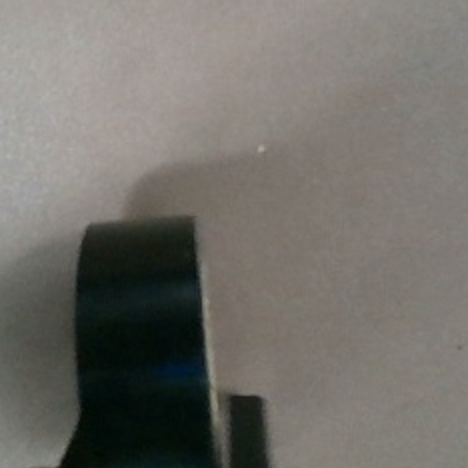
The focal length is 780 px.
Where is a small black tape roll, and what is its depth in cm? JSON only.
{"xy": [149, 365], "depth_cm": 12.3}
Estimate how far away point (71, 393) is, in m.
0.162
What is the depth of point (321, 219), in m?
0.158
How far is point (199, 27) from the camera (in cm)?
14.7
